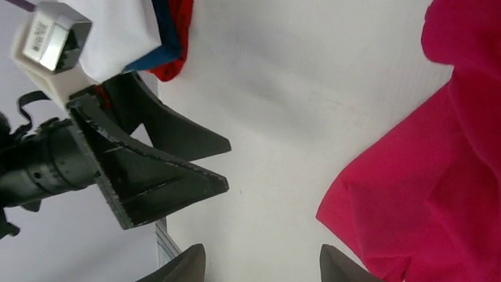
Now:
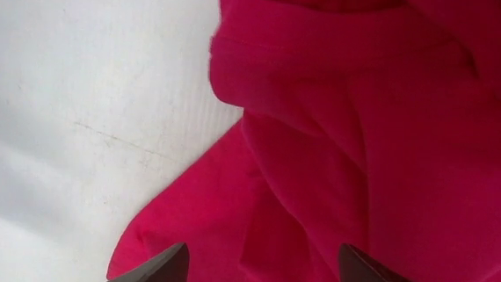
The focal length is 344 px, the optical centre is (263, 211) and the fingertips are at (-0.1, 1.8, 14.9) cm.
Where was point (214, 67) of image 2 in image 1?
[426, 29]
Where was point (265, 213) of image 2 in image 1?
[460, 165]
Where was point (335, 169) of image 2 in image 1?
out of view
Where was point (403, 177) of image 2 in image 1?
out of view
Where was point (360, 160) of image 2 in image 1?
out of view
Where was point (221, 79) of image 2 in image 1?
[432, 38]
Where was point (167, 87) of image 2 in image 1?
[387, 58]
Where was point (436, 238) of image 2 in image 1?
out of view
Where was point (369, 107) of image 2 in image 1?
out of view
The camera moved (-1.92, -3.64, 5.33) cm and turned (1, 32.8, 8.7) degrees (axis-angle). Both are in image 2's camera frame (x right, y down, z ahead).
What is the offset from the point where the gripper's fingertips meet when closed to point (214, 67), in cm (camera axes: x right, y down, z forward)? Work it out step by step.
Same point in image 1: (426, 29)
Lens distortion: small, but the shift is too small to rely on once the turn is undone
Depth by eye ~ 15.5 cm
Right of the camera = (x - centre x) * depth / focal length = (214 - 263) * 15.5 / 344 = -2.2 cm
Down from the camera = (y - centre y) * depth / focal length = (67 - 211) * 15.5 / 344 = -6.5 cm
Offset = (right, down, depth) - fingertips = (-2.2, -6.5, 15.5) - (-0.1, 1.8, 14.9) = (-2.1, -8.3, 0.6) cm
Would closing now pinch that exact spot? no
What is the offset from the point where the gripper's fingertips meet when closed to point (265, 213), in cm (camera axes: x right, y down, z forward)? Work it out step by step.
Same point in image 1: (460, 165)
Lens distortion: small
Corrected for the turn = (460, 165) rotated by (-1, -32.8, -8.7) degrees = (238, 165)
Parallax in y = 165 - 213 = -48 px
Pixels from centre = 165 - 211 = -46 px
Depth = (focal length * move down - pixels from centre * move ahead) / parallax = (344 * (-3.64) - (-46) * 5.33) / (-48) = (-1252.16 - (-245.18)) / (-48) = -1006.98 / (-48) = 21.0 cm
Right of the camera = (x - centre x) * depth / focal length = (265 - 263) * 21.0 / 344 = 0.1 cm
Down from the camera = (y - centre y) * depth / focal length = (213 - 211) * 21.0 / 344 = 0.1 cm
Offset = (right, down, depth) - fingertips = (0.1, 0.1, 21.0) - (-0.1, 1.8, 14.9) = (0.2, -1.7, 6.1) cm
Would closing now pinch that exact spot? no
